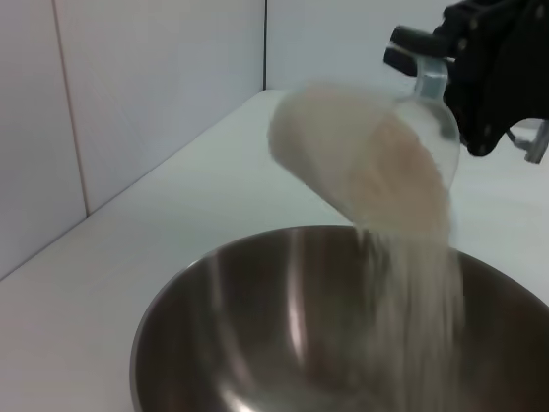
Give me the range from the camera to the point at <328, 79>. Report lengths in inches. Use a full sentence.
The range from the camera to the point at <328, 79> is 32.5 inches.
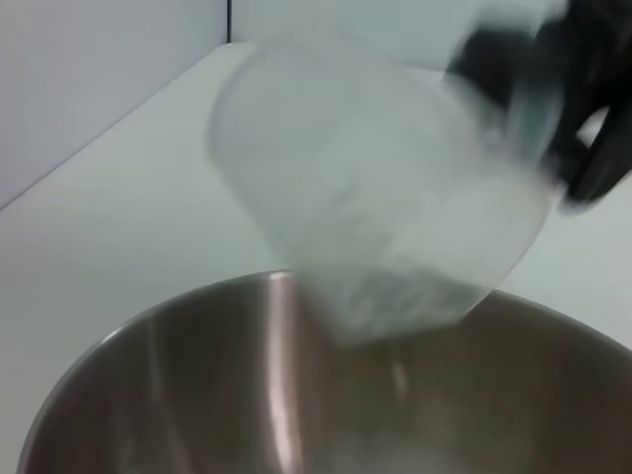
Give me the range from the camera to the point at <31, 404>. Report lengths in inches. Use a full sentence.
The range from the camera to the point at <31, 404> is 17.2 inches.
